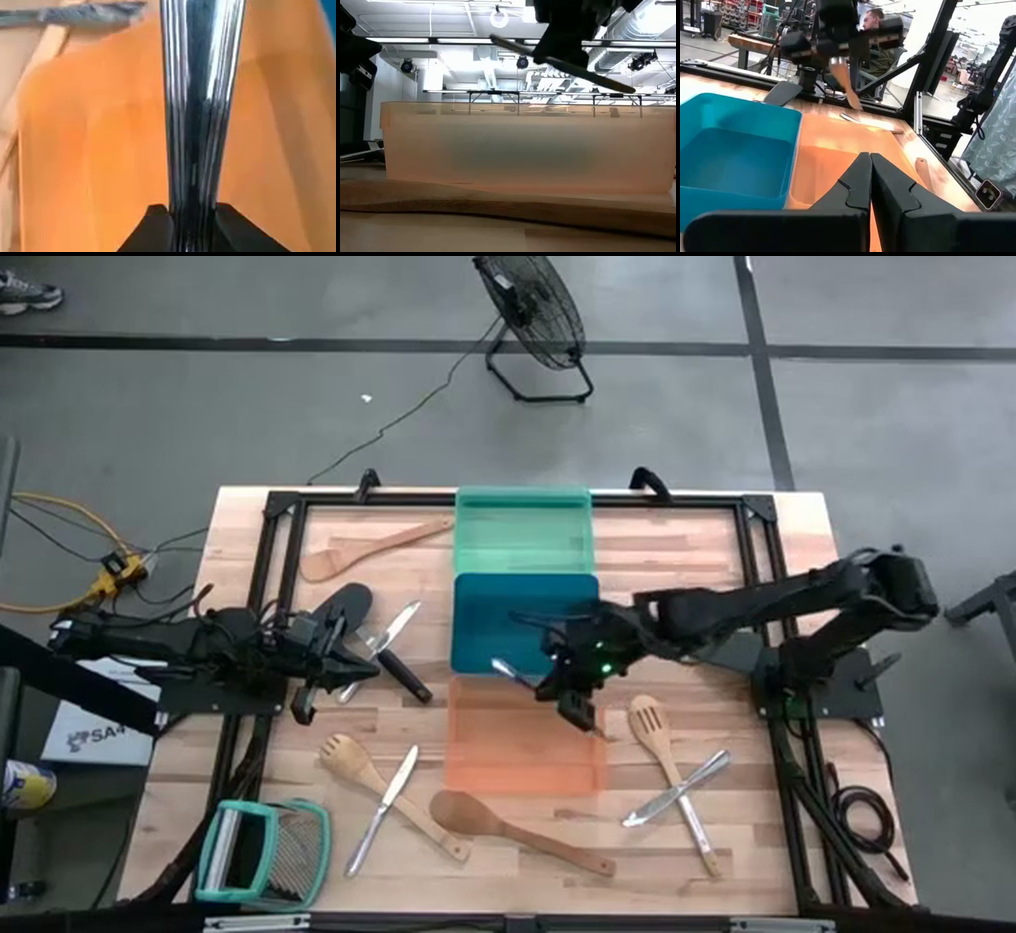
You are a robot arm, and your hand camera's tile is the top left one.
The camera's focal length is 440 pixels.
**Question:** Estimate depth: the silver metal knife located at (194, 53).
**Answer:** 92 mm

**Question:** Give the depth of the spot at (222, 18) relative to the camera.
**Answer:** 91 mm

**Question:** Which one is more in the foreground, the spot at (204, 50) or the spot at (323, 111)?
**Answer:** the spot at (204, 50)

